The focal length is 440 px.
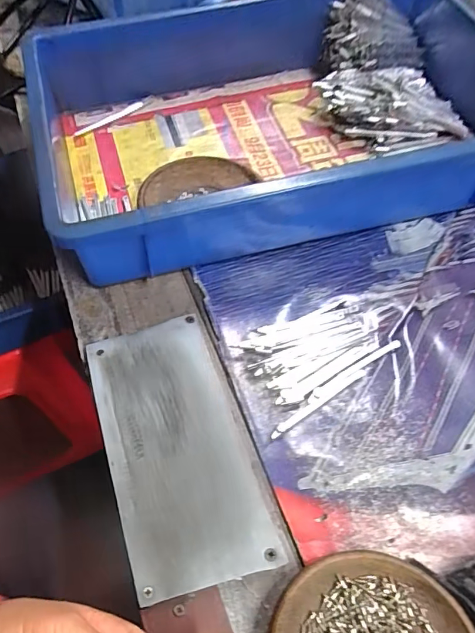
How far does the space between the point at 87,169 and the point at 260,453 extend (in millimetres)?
341

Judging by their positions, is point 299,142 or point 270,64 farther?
point 270,64

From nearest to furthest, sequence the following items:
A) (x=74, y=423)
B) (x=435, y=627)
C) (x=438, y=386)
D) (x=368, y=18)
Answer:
(x=435, y=627) → (x=438, y=386) → (x=368, y=18) → (x=74, y=423)

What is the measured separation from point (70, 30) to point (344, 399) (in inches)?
17.17

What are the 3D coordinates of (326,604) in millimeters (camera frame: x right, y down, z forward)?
(52, 173, 239)

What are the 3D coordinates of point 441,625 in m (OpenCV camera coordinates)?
(0.117, 0.180, 0.236)

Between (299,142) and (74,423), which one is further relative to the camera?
(74,423)

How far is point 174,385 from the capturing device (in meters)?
0.326

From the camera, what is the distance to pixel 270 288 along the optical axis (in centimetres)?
39.7

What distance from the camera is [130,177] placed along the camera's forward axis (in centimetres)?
45.9

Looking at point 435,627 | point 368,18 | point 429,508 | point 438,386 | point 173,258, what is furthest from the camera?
point 368,18

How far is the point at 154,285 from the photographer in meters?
0.393

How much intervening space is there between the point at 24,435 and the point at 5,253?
552 millimetres

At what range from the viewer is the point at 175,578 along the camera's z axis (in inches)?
9.59

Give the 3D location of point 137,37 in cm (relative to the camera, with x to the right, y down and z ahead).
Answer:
(-10.7, -26.9, 49.8)

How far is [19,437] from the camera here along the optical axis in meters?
0.947

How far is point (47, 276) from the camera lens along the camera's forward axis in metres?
0.575

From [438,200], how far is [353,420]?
0.728 ft

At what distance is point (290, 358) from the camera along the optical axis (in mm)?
347

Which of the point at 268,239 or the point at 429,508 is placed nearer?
the point at 429,508

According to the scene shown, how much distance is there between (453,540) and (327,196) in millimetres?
263

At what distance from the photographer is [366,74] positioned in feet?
1.693

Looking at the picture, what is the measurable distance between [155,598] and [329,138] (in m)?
0.463
